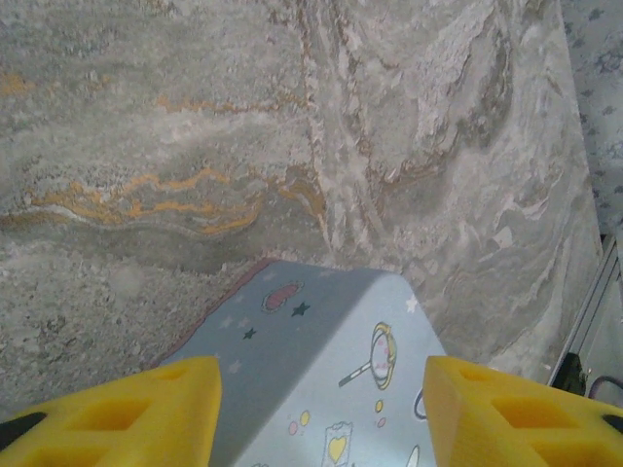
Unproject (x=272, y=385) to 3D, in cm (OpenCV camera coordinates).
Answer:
(-1.1, 4.3, 10.7)

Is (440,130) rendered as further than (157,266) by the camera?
Yes

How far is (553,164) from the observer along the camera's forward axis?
1.299 ft

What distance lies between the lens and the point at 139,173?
148mm

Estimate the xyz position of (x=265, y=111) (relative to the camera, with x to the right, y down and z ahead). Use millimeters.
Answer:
(-21, -58, 181)

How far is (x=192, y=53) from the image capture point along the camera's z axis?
158 millimetres

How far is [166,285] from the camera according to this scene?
0.514 ft

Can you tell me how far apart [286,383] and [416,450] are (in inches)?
2.67

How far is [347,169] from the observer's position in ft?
0.711

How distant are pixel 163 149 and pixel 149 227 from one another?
1.25 inches

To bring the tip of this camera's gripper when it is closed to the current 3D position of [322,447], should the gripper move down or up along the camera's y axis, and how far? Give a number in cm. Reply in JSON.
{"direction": "down", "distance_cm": 2.8}

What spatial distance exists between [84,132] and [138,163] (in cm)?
2.1

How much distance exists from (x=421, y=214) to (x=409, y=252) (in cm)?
2.8

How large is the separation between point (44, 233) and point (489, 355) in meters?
0.340

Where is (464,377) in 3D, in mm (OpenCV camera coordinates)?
(31, 29, 77)

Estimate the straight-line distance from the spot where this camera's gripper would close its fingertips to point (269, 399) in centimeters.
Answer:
1.9

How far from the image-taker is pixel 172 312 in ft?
0.521

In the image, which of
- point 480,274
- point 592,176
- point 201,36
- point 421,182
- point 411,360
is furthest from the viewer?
point 592,176

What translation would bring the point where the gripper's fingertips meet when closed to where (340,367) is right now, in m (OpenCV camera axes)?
(0.007, 0.005, 0.020)

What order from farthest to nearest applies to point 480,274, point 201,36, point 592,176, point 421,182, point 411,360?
point 592,176 → point 480,274 → point 421,182 → point 201,36 → point 411,360

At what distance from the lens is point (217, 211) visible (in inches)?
6.66

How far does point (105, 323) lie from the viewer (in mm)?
143

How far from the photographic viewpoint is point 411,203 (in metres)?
0.254

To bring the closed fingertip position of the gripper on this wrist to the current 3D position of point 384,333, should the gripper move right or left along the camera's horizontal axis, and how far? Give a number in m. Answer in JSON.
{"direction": "right", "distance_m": 0.022}

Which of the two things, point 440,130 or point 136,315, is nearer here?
point 136,315

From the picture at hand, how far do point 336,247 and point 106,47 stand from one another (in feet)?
0.460
